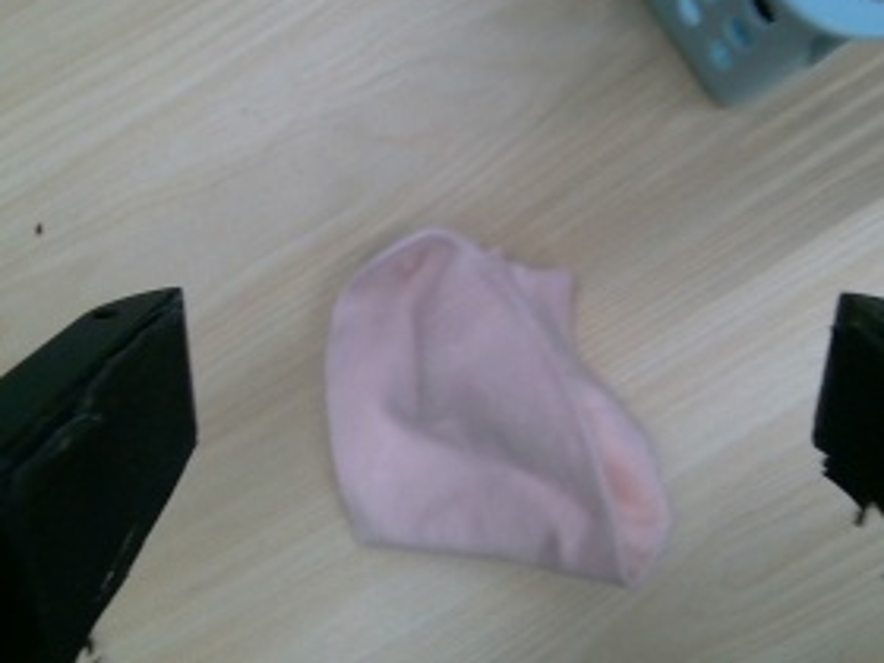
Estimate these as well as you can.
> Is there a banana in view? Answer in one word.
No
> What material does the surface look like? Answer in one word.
Wood
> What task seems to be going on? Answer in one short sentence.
A gripper seems to be about to pick up or fold a pink cloth.
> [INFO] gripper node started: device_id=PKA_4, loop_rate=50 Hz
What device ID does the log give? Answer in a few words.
PKA_4
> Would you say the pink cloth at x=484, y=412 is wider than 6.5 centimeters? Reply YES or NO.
YES
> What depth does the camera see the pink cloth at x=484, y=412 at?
19.1 centimeters
